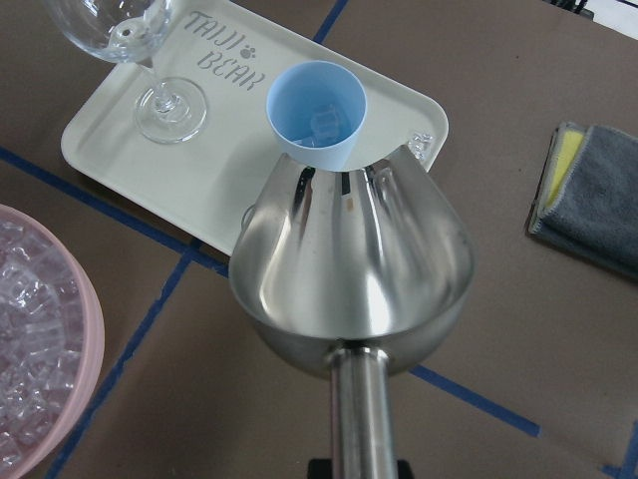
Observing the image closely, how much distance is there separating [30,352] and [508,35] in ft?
1.673

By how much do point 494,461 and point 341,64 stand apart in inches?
14.83

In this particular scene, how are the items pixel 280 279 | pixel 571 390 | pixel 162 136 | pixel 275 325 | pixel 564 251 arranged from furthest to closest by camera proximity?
pixel 162 136 → pixel 564 251 → pixel 571 390 → pixel 280 279 → pixel 275 325

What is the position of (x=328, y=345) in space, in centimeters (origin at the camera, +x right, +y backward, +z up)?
(0.3, -15.2, -3.5)

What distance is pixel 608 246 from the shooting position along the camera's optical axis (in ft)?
1.274

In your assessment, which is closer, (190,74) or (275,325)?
(275,325)

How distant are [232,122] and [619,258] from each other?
1.194 feet

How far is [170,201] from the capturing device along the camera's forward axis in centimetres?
41.6

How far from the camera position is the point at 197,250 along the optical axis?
0.404 meters

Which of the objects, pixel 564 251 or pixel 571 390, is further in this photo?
pixel 564 251

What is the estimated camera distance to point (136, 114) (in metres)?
0.440

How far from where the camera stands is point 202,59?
45.9 cm

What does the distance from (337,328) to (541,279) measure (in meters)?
0.293

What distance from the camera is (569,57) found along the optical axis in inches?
18.30

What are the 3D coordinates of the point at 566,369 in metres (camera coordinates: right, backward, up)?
(0.202, -0.377, -0.108)

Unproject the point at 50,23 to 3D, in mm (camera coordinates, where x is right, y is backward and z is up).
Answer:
(-277, -472, 221)

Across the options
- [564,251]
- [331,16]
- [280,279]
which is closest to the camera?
[280,279]

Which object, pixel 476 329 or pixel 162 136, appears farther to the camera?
pixel 162 136

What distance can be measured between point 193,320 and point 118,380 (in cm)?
7.5

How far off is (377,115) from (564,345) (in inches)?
10.31

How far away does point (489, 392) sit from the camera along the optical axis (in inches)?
14.64

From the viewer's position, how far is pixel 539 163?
43.1 centimetres

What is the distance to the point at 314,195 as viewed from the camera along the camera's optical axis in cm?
20.4
